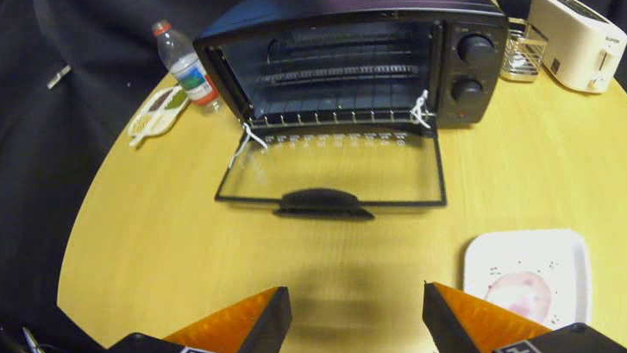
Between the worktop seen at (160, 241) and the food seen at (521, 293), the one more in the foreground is the food.
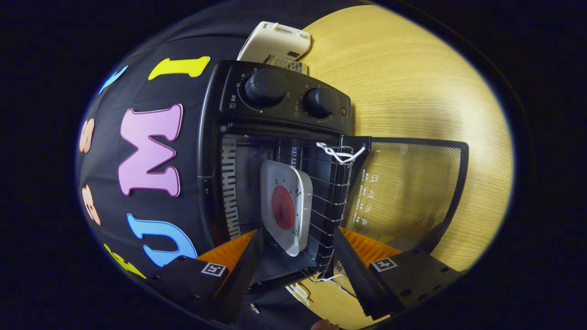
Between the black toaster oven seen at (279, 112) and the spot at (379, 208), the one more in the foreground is the black toaster oven seen at (279, 112).
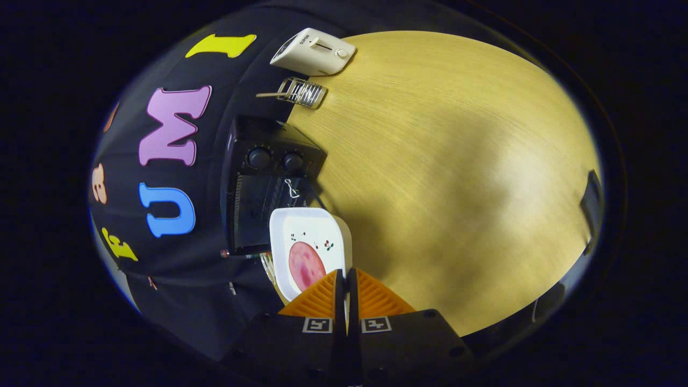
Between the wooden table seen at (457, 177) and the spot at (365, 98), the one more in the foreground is the wooden table seen at (457, 177).
